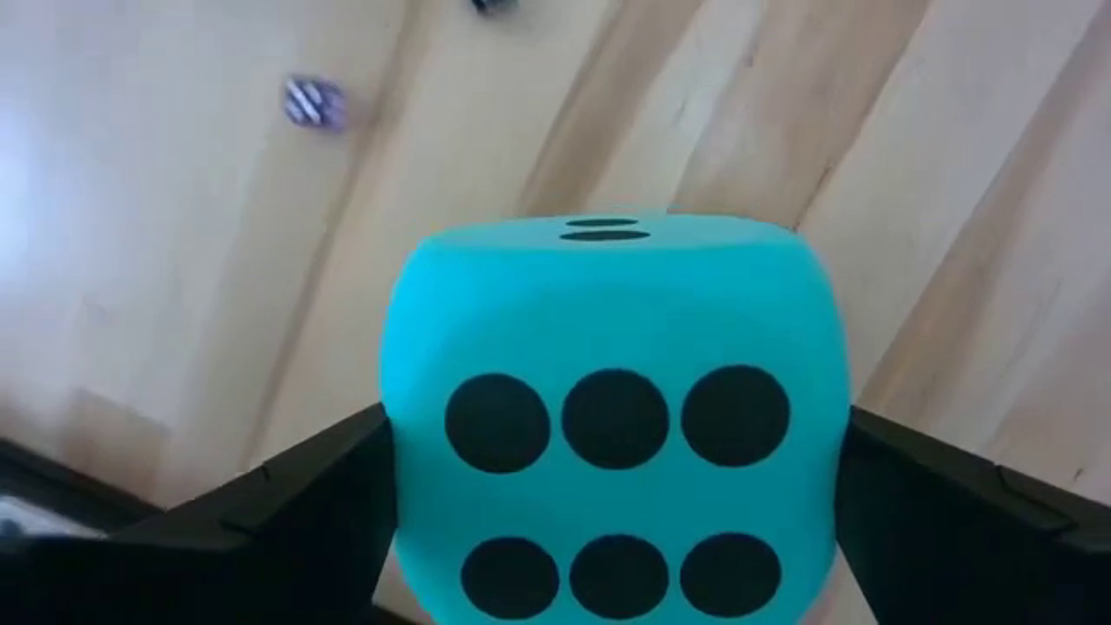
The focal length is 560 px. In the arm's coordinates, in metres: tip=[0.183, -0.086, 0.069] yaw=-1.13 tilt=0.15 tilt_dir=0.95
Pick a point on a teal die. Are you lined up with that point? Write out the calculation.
Teal die: pixel (615, 374)
Going straight down, the gripper lands at: (612, 414)
Gap right in the image ~ 0.000 m
Gap up in the image ~ 0.014 m
Image right, in the arm's axes = (cos(yaw), sin(yaw)) = (cos(-1.13), sin(-1.13)) = (0.427, -0.904)
Image up, in the arm's axes = (-sin(yaw), cos(yaw)) = (0.904, 0.427)
Move = gap right * image right + gap up * image up = 0.000 * (0.427, -0.904) + 0.014 * (0.904, 0.427) = (0.013, 0.006) m
Target = tip + move = (0.183, -0.086) + (0.013, 0.006) = (0.196, -0.080) m
Distance to move = sqrt(0.013**2 + 0.006**2) = 0.014 m
Lined up (within 0.02 m)? 0.014 < 0.02, so yes
